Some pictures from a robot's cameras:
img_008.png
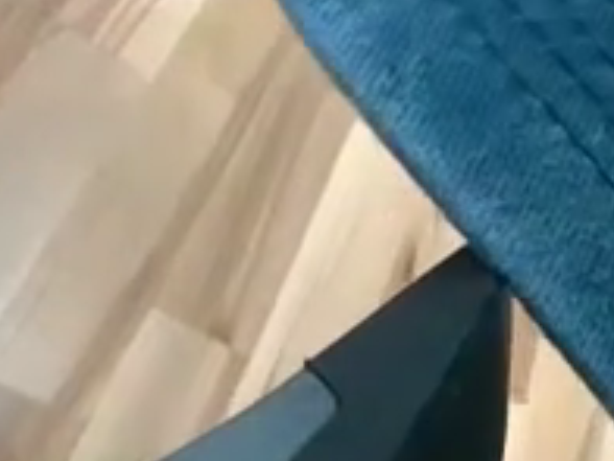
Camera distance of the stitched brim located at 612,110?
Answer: 10.5 cm.
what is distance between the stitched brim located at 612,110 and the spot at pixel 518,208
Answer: 1.5 cm.
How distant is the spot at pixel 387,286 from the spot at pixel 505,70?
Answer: 38.0 cm.
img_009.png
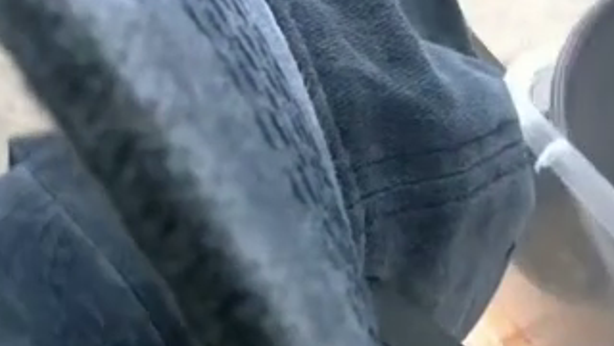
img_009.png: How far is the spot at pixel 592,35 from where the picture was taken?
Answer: 30.5 cm.
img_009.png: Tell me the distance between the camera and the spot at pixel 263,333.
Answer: 5.8 cm.
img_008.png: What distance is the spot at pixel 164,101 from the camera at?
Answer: 46.1 cm.
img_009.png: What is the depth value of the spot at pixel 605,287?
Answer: 31.2 cm.
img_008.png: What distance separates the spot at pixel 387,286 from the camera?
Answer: 48.2 cm.
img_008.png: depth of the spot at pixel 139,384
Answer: 41.3 cm.
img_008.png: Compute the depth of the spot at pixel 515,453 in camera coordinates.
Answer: 48.6 cm.
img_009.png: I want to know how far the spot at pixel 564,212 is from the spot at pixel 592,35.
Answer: 8.6 cm.
